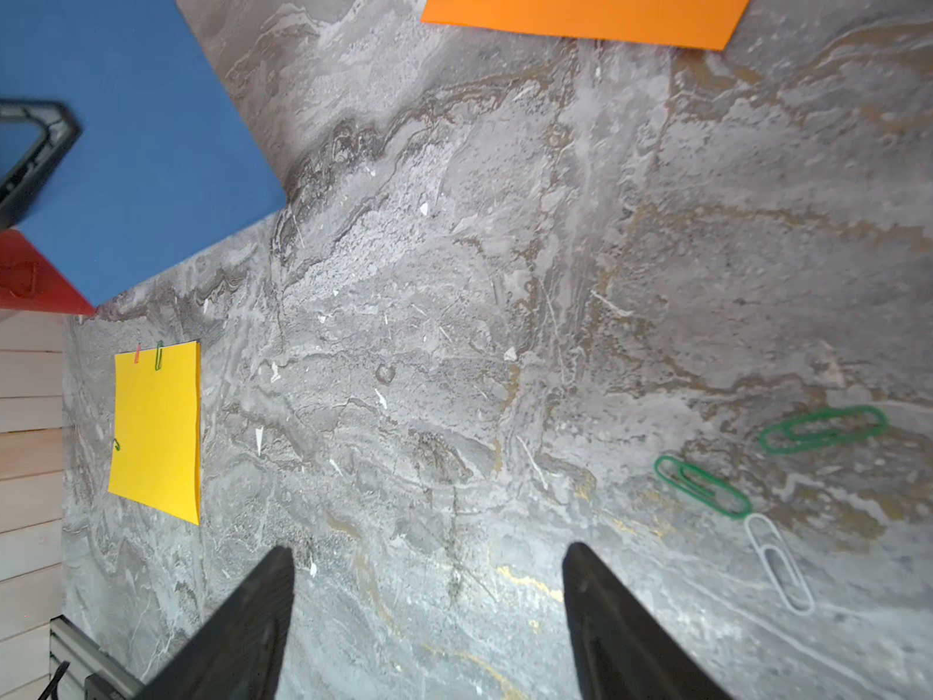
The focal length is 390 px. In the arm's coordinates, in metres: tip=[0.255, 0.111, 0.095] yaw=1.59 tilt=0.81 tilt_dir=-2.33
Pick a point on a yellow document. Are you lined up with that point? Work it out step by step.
Yellow document: pixel (156, 448)
Spot straight below the gripper: (555, 488)
Error right in the image ≈ -0.408 m
Error up in the image ≈ -0.027 m (measured in the arm's xy plane; from this camera angle, the point appears above the landing spot)
Image right, in the arm's axes = (cos(yaw), sin(yaw)) = (cos(1.59), sin(1.59)) = (-0.019, 1.000)
Image up, in the arm's axes = (-sin(yaw), cos(yaw)) = (-1.000, -0.019)
Move = error right × image right + error up × image up = -0.408 × (-0.019, 1.000) + (-0.027) × (-1.000, -0.019) = (0.035, -0.407) m
New position = tip + move = (0.255, 0.111) + (0.035, -0.407) = (0.290, -0.296) m
Distance to move = √(0.035² + (-0.407)²) = 0.409 m
Lined up (within 0.02 m)? 0.409 ≥ 0.02, so no
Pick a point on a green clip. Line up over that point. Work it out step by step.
Green clip: pixel (828, 436)
Spot straight below the gripper: (555, 488)
Error right in the image ≈ 0.083 m
Error up in the image ≈ 0.027 m
Image right, in the arm's axes = (cos(yaw), sin(yaw)) = (cos(1.59), sin(1.59)) = (-0.019, 1.000)
Image up, in the arm's axes = (-sin(yaw), cos(yaw)) = (-1.000, -0.019)
Move = error right × image right + error up × image up = 0.083 × (-0.019, 1.000) + 0.027 × (-1.000, -0.019) = (-0.029, 0.082) m
New position = tip + move = (0.255, 0.111) + (-0.029, 0.082) = (0.226, 0.193) m
Distance to move = √((-0.029)² + 0.082²) = 0.087 m
Lined up before moving (within 0.02 m)? 0.087 ≥ 0.02, so no
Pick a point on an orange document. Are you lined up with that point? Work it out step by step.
Orange document: pixel (681, 23)
Spot straight below the gripper: (555, 488)
Error right in the image ≈ 0.050 m
Error up in the image ≈ 0.162 m
Image right, in the arm's axes = (cos(yaw), sin(yaw)) = (cos(1.59), sin(1.59)) = (-0.019, 1.000)
Image up, in the arm's axes = (-sin(yaw), cos(yaw)) = (-1.000, -0.019)
Move = error right × image right + error up × image up = 0.050 × (-0.019, 1.000) + 0.162 × (-1.000, -0.019) = (-0.163, 0.047) m
New position = tip + move = (0.255, 0.111) + (-0.163, 0.047) = (0.092, 0.158) m
Distance to move = √((-0.163)² + 0.047²) = 0.170 m
Lined up (within 0.02 m)? 0.170 ≥ 0.02, so no
